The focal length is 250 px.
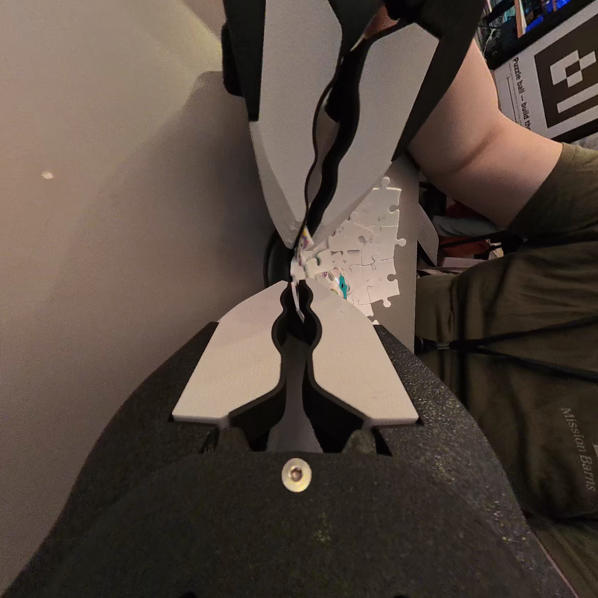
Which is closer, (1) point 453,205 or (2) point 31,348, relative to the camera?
(2) point 31,348

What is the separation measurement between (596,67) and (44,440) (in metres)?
0.894

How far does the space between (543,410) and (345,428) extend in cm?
33.9

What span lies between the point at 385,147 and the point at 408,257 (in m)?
0.191

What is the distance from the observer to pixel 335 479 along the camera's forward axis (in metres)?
0.049

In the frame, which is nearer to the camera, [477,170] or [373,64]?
[373,64]

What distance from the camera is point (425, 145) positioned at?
29.1cm

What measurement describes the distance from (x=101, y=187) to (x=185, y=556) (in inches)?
4.91

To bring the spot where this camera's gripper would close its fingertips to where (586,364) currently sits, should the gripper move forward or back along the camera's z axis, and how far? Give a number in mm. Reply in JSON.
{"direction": "forward", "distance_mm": 124}

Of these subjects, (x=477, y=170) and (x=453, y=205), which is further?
(x=453, y=205)

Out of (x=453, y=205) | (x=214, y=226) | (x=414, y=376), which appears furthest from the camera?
(x=453, y=205)

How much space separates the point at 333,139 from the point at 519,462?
396mm

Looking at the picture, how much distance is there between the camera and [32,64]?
93 millimetres

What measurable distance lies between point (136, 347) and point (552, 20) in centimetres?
89.5

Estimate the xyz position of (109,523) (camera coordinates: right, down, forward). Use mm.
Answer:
(-32, 38, 43)

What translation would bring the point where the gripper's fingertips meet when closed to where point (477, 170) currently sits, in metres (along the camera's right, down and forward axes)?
(0.218, -0.147, 0.161)

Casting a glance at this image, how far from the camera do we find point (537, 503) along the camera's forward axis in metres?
0.279

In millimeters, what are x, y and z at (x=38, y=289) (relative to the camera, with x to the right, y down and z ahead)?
(-91, -3, 88)

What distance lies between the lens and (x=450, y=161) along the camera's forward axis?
30.2 centimetres

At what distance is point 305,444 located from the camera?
15.7 centimetres

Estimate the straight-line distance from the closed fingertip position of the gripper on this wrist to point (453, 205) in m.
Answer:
2.262

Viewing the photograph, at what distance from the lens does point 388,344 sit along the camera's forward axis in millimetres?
87

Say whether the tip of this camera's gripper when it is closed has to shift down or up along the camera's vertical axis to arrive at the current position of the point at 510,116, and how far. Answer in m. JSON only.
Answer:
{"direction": "up", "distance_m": 0.410}

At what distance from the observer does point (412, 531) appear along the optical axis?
0.140 ft

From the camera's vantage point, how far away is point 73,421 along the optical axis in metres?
0.090

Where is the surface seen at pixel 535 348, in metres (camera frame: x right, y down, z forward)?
(0.283, 0.059, 0.300)

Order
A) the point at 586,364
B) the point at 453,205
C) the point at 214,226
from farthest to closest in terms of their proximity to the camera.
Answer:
1. the point at 453,205
2. the point at 586,364
3. the point at 214,226
